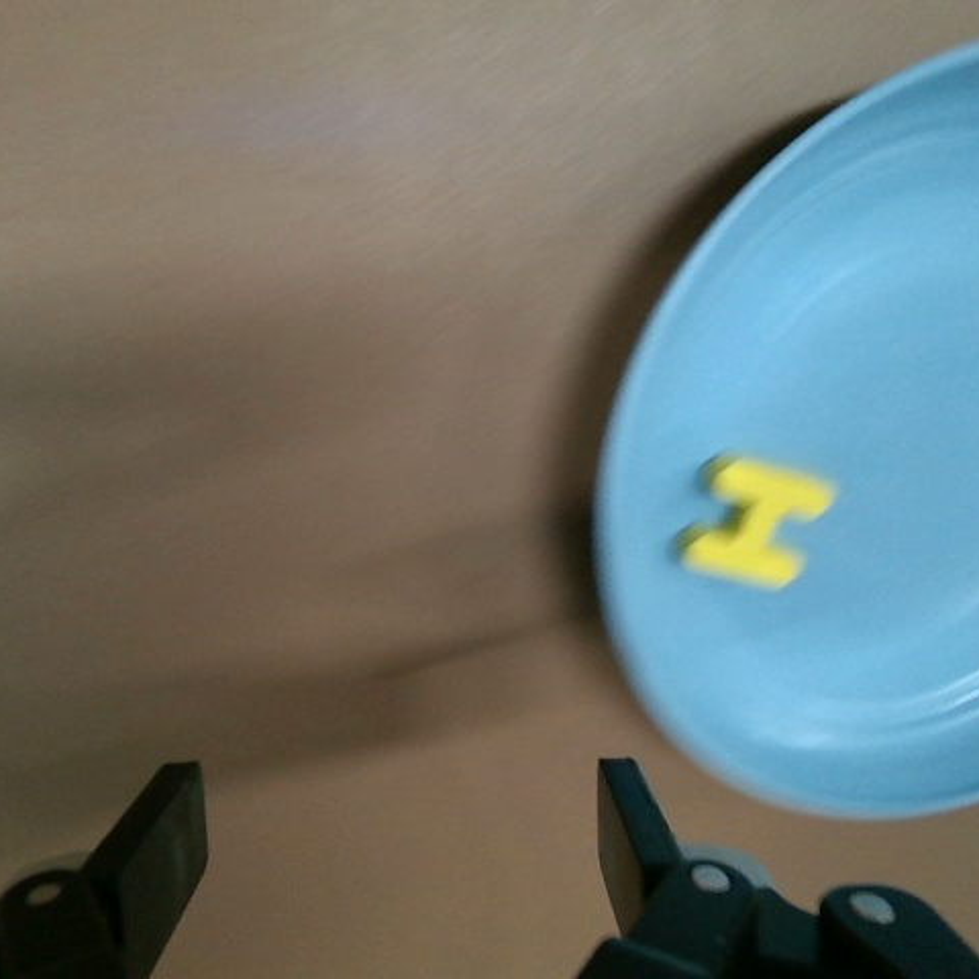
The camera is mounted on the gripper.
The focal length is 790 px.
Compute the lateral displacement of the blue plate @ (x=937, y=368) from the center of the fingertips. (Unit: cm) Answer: Right 13.7 cm.
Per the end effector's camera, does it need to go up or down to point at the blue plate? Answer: Up.
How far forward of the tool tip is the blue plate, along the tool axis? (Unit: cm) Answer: 4.9 cm.
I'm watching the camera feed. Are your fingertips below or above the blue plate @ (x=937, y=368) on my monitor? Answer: Below.
